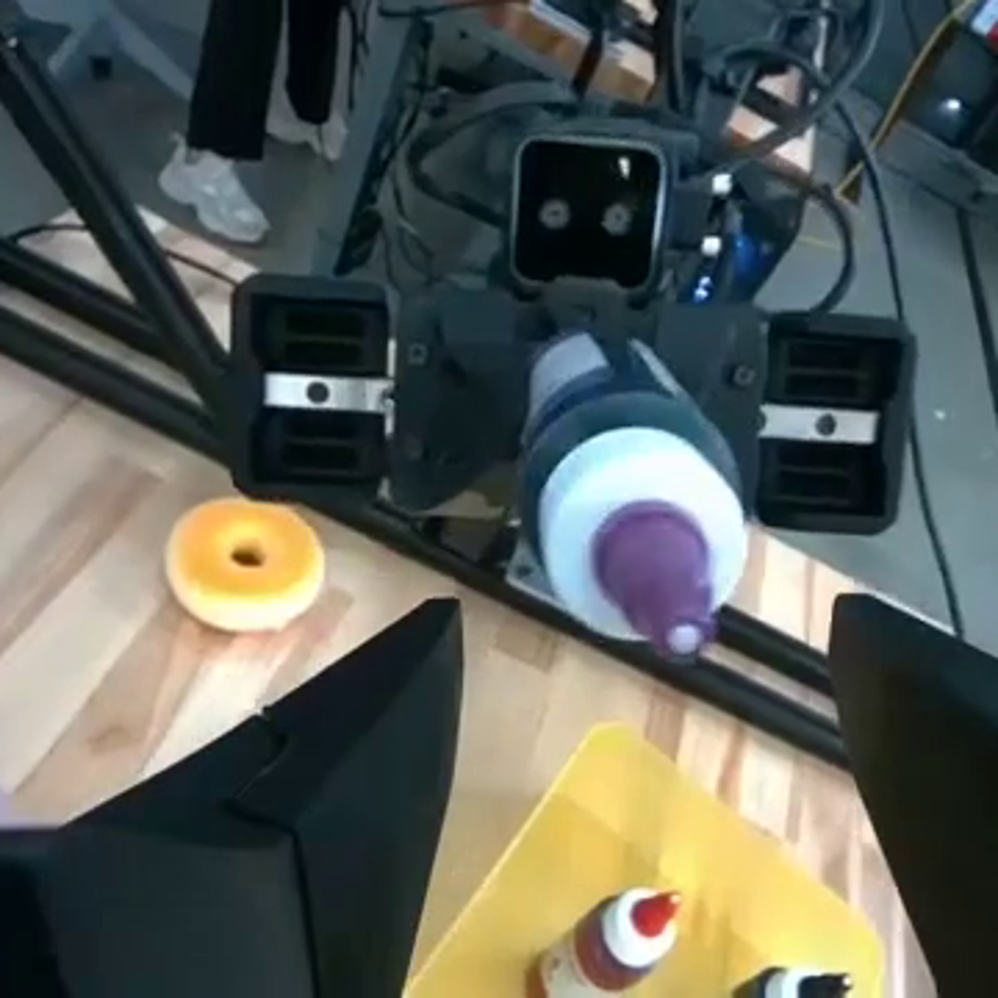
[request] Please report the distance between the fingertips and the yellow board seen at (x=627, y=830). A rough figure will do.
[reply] I'd put it at 44cm.
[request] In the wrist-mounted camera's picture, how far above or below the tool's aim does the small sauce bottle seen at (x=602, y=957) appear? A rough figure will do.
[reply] I'd say 26cm down.
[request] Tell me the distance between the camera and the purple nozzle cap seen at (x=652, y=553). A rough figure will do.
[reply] Somewhere near 11cm.
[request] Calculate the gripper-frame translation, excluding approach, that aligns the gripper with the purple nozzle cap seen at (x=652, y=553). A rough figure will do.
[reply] Correction is 0cm to the left and 1cm up.
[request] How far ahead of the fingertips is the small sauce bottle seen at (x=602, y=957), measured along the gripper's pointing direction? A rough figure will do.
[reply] Estimated 19cm.
